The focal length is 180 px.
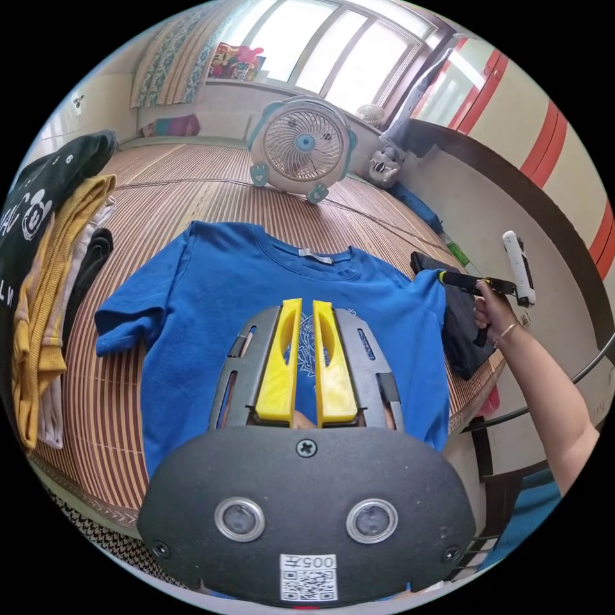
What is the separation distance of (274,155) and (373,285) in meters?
0.548

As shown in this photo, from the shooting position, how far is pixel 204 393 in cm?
19.1

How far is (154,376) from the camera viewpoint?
163 mm

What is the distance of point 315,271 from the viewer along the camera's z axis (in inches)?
15.40

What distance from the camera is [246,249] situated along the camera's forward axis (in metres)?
0.345

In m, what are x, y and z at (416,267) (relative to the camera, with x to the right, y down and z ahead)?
(0.362, -0.148, 0.541)

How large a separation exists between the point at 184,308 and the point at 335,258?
14.26 inches

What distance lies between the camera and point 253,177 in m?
0.516

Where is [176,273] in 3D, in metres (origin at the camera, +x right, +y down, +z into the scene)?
(-0.215, -0.061, 0.241)

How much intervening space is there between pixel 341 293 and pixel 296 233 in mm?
217

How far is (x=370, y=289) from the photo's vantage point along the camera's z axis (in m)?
0.421

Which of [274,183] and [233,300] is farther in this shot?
[274,183]

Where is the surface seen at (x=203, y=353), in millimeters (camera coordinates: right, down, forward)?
(-143, 57, 214)

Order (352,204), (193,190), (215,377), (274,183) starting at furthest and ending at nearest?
(352,204)
(274,183)
(193,190)
(215,377)

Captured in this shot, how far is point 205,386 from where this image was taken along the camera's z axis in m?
0.196

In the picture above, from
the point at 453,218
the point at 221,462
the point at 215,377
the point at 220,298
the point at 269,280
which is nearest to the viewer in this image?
the point at 221,462

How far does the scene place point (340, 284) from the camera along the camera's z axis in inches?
15.54

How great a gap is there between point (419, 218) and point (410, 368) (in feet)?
5.471

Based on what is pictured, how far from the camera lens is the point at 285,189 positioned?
0.580 m

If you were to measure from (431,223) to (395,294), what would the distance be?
4.879 feet

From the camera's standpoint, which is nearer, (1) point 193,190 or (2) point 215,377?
(2) point 215,377

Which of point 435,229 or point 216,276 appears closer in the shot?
point 216,276

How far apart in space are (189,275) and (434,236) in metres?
1.671
